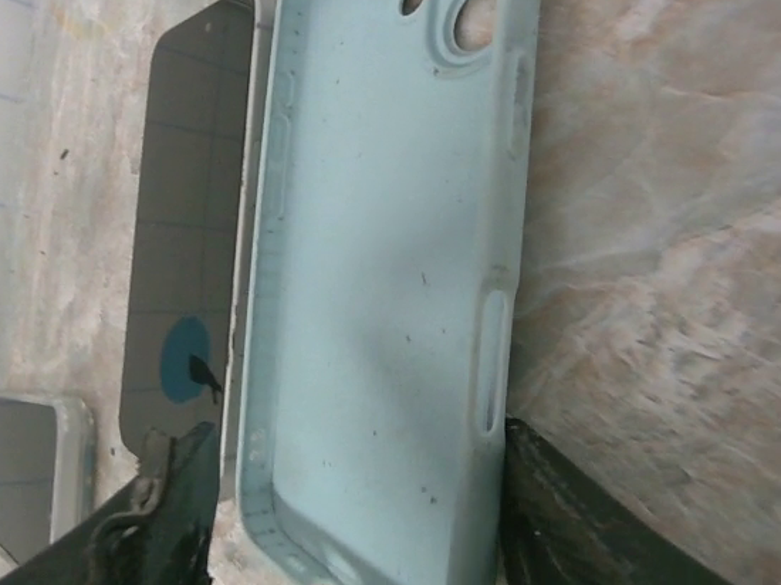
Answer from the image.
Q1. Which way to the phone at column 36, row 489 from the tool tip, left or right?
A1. Left.

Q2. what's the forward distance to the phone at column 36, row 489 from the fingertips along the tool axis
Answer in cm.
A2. 9.3 cm.

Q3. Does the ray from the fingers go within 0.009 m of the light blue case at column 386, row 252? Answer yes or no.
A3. No.

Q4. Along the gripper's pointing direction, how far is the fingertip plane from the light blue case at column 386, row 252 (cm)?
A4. 3.8 cm.

